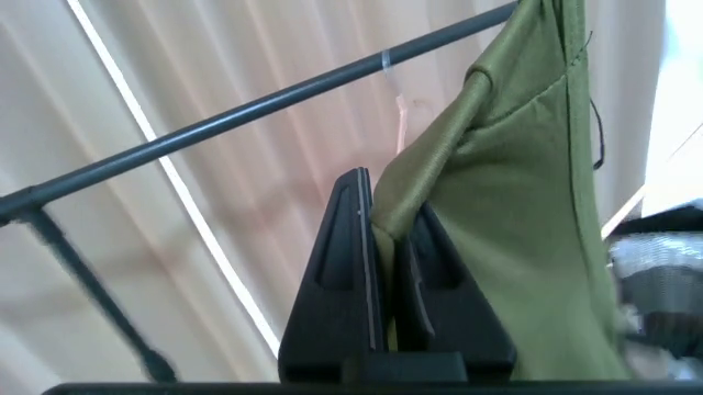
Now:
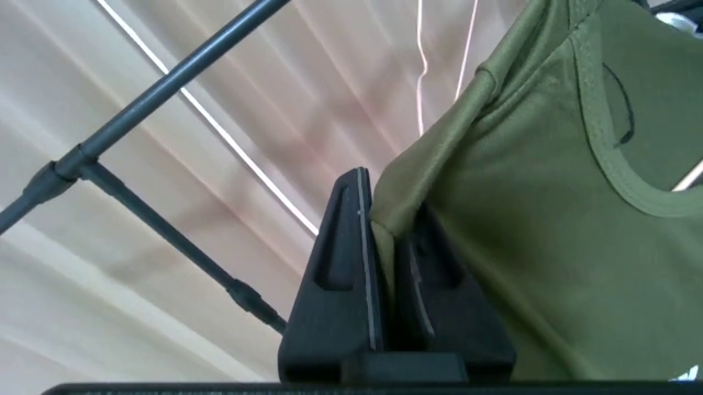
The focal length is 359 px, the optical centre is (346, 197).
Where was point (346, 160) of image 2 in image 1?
[295, 237]
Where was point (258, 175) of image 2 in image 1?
[202, 235]
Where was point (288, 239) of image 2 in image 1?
[213, 301]
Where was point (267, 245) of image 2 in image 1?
[190, 305]
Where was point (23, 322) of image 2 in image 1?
out of view
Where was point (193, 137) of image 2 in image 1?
[145, 183]
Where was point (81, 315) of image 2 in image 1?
out of view
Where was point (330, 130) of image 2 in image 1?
[284, 206]
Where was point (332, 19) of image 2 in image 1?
[311, 111]
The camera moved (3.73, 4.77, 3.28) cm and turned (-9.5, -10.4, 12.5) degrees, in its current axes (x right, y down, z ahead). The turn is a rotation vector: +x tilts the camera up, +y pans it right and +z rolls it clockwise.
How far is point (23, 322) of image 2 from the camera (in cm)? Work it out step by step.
In image 1: out of view, so can't triangulate
Estimated depth ≈ 75.8 cm
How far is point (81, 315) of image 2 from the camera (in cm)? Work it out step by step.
In image 1: out of view, so can't triangulate
Estimated depth ≈ 80.1 cm
